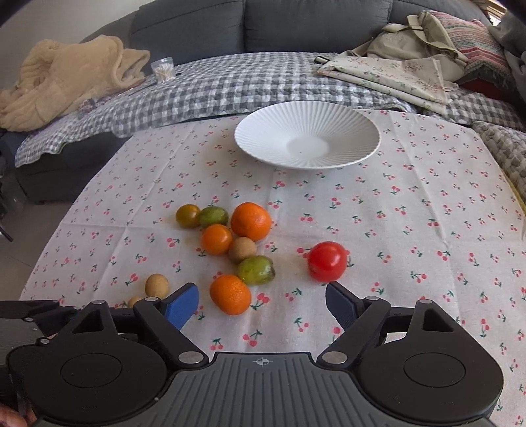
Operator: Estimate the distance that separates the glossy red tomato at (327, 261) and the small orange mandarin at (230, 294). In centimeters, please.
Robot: About 8.6 cm
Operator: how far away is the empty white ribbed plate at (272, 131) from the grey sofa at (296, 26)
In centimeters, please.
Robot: About 68.0 cm
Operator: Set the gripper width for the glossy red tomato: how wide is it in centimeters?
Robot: About 3.7 cm
